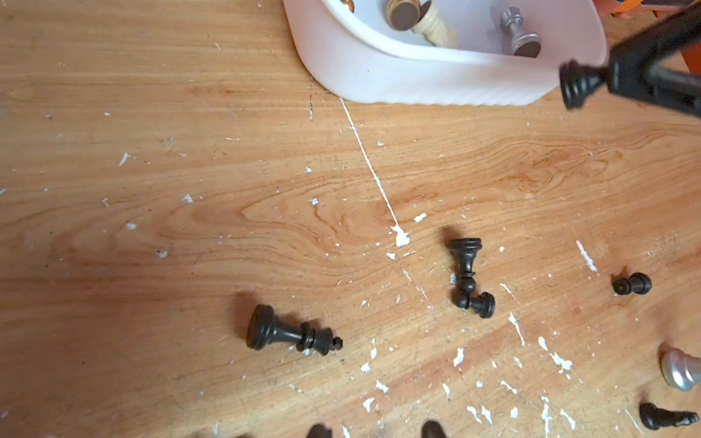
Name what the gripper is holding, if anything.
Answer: a black chess piece
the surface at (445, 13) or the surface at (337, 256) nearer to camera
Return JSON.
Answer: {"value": "surface at (337, 256)"}
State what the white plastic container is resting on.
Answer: the wooden surface
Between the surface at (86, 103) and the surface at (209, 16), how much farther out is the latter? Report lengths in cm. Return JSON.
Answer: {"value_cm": 4.1}
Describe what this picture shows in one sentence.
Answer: A gripper holds a black chess piece above a scuffed wooden surface where more chess pieces lie scattered near a white plastic container with pieces inside.
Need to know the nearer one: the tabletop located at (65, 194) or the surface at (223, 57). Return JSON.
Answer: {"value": "tabletop located at (65, 194)"}
